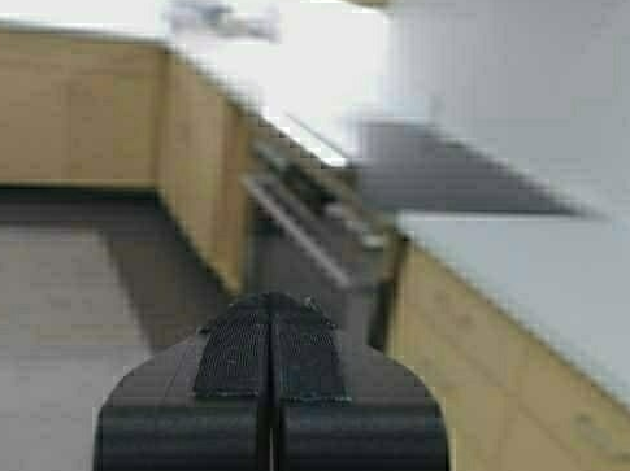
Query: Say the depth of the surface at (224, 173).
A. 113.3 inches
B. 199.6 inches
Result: A
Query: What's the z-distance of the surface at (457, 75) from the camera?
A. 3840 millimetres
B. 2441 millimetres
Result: B
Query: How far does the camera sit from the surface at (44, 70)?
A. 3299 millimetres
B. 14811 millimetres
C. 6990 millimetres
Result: A
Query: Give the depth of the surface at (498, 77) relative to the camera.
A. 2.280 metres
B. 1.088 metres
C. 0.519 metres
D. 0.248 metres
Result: A
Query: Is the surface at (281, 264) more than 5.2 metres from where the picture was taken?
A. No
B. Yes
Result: A
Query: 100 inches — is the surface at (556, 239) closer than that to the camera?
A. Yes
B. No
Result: A
